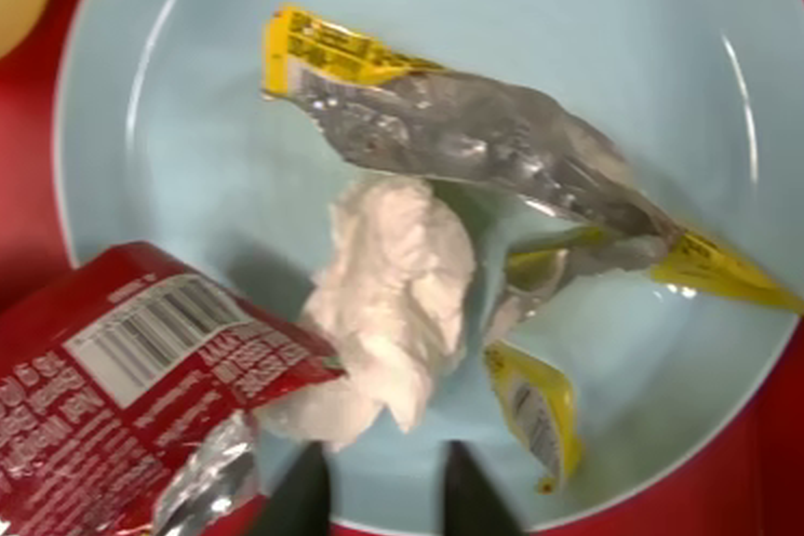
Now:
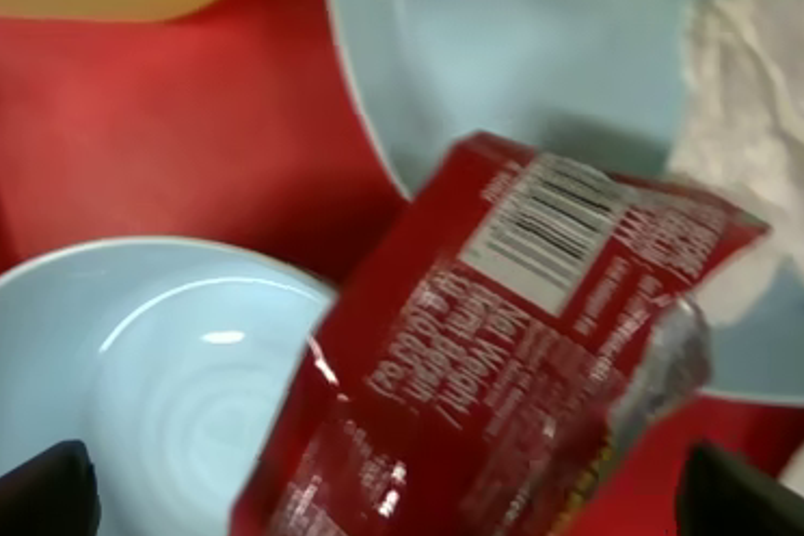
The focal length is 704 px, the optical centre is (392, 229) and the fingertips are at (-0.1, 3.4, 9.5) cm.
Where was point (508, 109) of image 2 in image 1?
[209, 229]
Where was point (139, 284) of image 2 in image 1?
out of view
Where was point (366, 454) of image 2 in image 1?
out of view
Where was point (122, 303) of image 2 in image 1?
out of view
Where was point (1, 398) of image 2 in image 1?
out of view
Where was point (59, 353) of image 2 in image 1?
out of view
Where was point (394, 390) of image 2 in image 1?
out of view
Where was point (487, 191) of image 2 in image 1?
[115, 293]
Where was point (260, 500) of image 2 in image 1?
out of view
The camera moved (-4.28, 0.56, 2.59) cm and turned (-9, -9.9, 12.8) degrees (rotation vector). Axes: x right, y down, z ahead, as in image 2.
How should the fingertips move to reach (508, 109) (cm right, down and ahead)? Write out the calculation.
In image 1: (209, 229)
Lens distortion: small
Without the rotation = (209, 229) rotated by (9, 9.9, -12.8) degrees = (325, 146)
Disparity in x = 325 - 508 = -183 px
Pixels from centre = 325 - 392 = -67 px
Depth = (focal length × move right - pixels from centre × move ahead) / disparity = (704 × (-4.28) - (-67) × 2.59) / (-183) = (-3013.12 - (-173.53)) / (-183) = -2839.59 / (-183) = 15.5 cm
Right of the camera = (x - centre x) × depth / focal length = (508 - 392) × 15.5 / 704 = 2.6 cm
Down from the camera = (y - centre y) × depth / focal length = (109 - 229) × 15.5 / 704 = -2.6 cm
From the fingertips = (right, down, depth) - fingertips = (2.6, -2.6, 15.5) - (-0.1, 3.4, 9.5) = (2.7, -6.0, 6.0) cm
If I closed now, would that point be between the fingertips? no
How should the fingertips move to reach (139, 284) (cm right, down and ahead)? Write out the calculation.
In image 1: out of view, so can't triangulate
Depth ≈ 15.8 cm
Right of the camera = (x - centre x) × depth / focal length = (139 - 392) × 15.8 / 704 = -5.7 cm
Down from the camera = (y - centre y) × depth / focal length = (284 - 229) × 15.8 / 704 = 1.2 cm
From the fingertips = (right, down, depth) - fingertips = (-5.7, 1.2, 15.8) - (-0.1, 3.4, 9.5) = (-5.6, -2.2, 6.3) cm
If I closed now, would that point be between the fingertips? no
